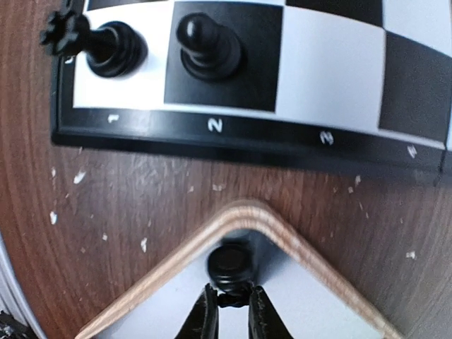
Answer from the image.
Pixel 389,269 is 0 mm above the table.
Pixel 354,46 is 17 mm above the table.
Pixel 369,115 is 16 mm above the table.
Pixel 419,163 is 16 mm above the table.
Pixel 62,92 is 17 mm above the table.
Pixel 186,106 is 17 mm above the table.
